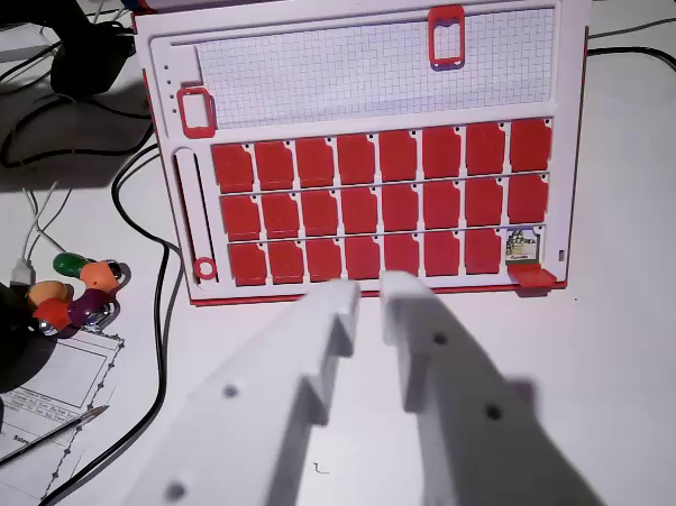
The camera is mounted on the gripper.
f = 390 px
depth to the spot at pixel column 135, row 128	0.46 m
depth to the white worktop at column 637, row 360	0.29 m
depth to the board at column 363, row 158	0.29 m
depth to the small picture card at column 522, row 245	0.30 m
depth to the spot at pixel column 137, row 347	0.33 m
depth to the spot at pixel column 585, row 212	0.35 m
